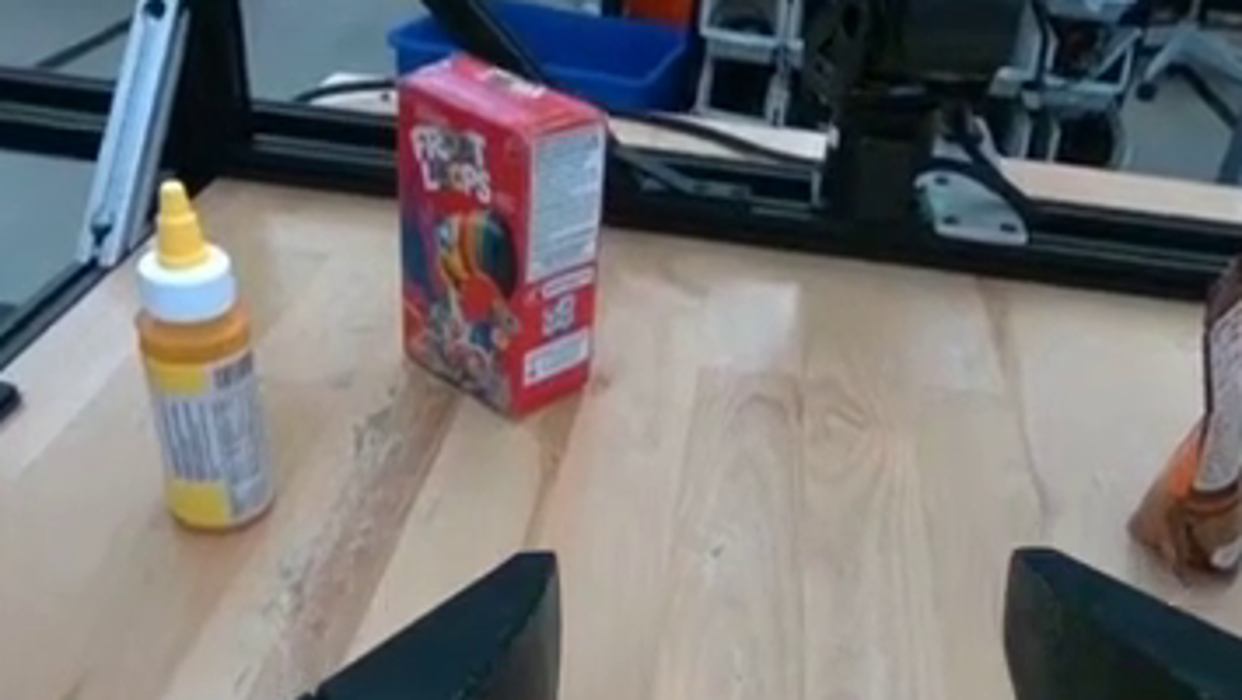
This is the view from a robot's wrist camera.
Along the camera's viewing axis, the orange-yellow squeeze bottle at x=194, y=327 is fourteen inches out.
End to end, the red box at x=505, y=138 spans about five inches.
